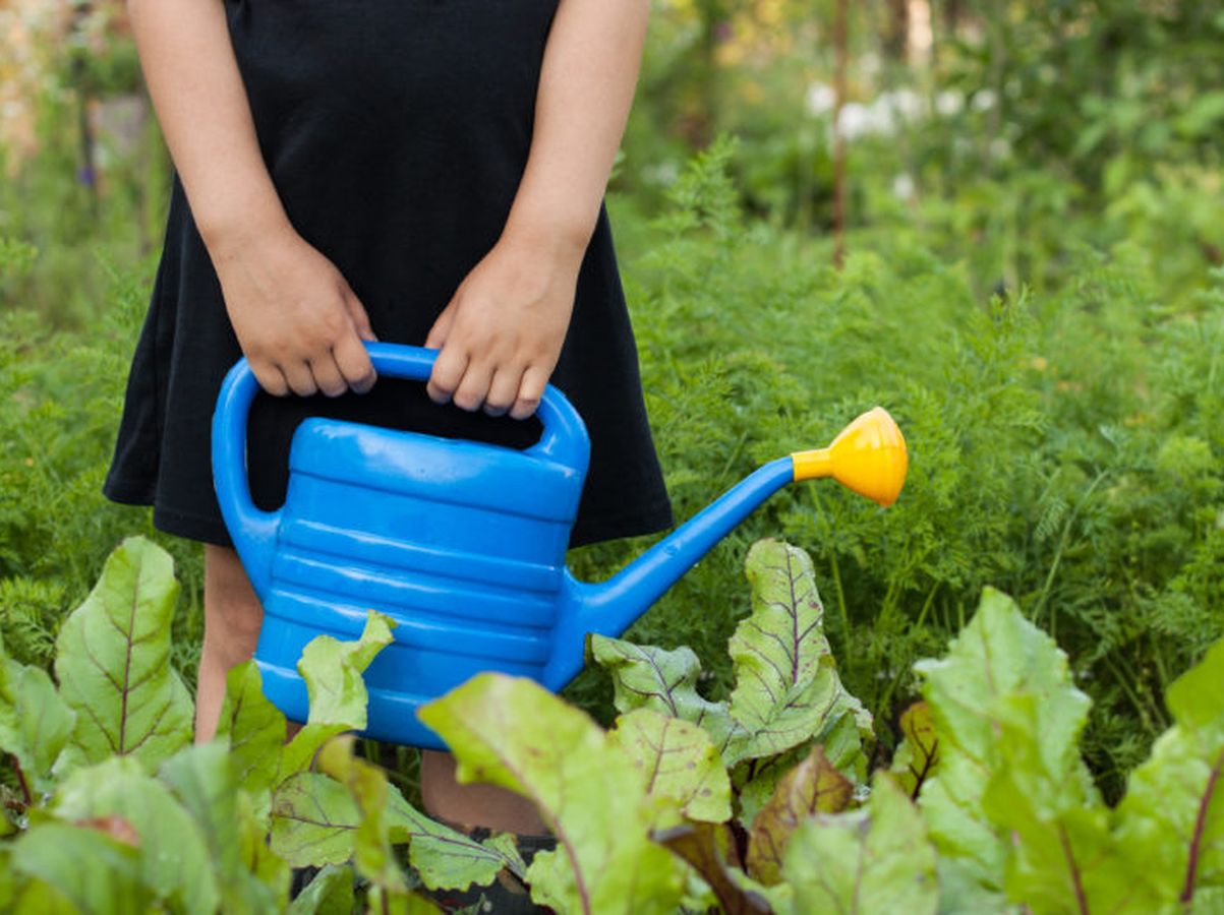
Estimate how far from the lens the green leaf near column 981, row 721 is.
approx. 121.8 cm
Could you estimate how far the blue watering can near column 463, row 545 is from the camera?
approx. 142.1 cm
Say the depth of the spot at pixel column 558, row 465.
approx. 143.7 cm
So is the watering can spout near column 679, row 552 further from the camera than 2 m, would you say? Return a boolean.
false
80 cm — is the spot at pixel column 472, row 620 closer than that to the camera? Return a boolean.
false
